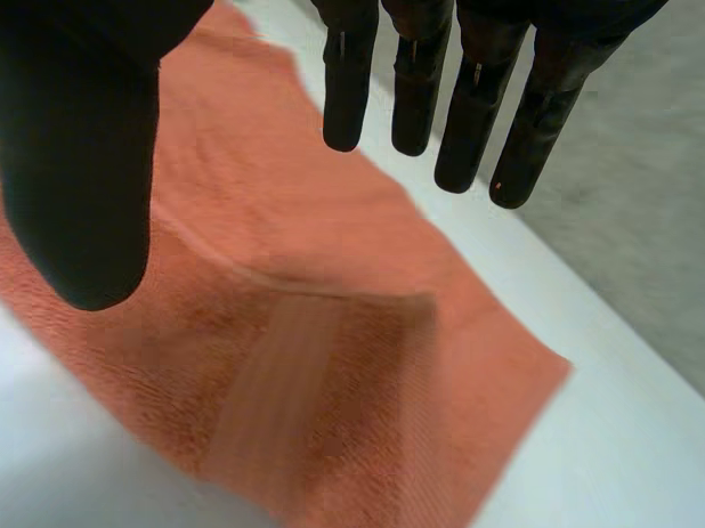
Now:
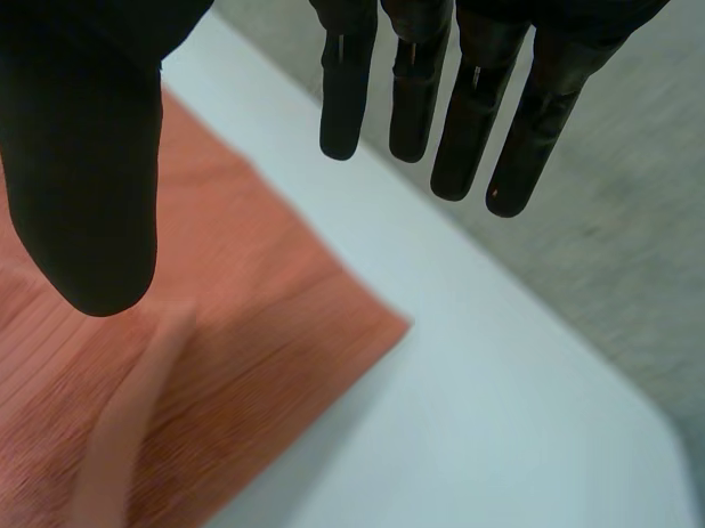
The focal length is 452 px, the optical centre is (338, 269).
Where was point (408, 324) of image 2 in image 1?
[571, 367]
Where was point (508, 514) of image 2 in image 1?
out of view
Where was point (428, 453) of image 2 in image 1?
[615, 509]
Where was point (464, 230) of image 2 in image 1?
[588, 280]
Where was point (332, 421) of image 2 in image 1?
[523, 459]
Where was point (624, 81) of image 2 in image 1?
out of view
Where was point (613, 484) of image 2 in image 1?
out of view
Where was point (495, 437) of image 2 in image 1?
[673, 504]
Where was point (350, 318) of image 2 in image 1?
[519, 354]
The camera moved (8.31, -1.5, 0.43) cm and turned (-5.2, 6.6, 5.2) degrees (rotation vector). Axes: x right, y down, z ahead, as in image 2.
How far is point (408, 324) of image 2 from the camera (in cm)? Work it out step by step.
In image 1: (571, 367)
Lens distortion: small
Corrected for the turn = (571, 367) rotated by (5.2, -6.6, -5.2) degrees = (512, 303)
Shift in x = 512 − 408 = 104 px
Pixels from centre = 512 − 338 = 174 px
Depth = (focal length × move right − pixels from centre × move ahead) ÷ shift = (452 × 8.31 − 174 × 0.43) ÷ 104 = (3756.12 − 74.82) ÷ 104 = 3681.3 ÷ 104 = 35.4 cm
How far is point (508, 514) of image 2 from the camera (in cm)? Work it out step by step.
In image 1: out of view, so can't triangulate
Depth ≈ 28.2 cm
